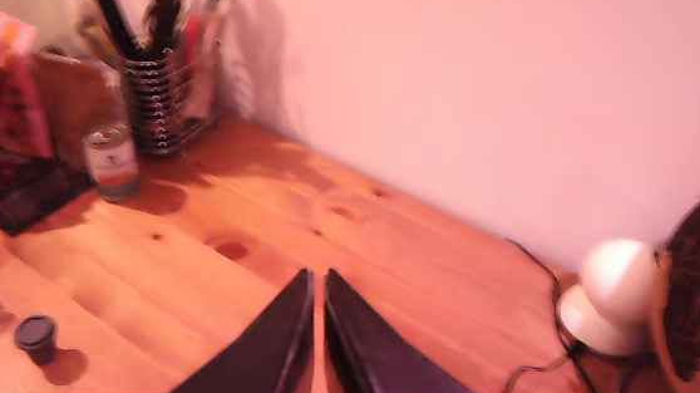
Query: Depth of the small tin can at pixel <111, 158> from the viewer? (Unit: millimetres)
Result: 667 millimetres
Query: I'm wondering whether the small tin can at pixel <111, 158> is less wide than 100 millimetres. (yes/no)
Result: Yes
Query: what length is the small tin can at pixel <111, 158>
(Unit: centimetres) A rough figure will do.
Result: 9 centimetres
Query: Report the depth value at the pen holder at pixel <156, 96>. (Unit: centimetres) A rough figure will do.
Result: 72 centimetres
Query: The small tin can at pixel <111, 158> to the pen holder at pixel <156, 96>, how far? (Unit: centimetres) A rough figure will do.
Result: 10 centimetres
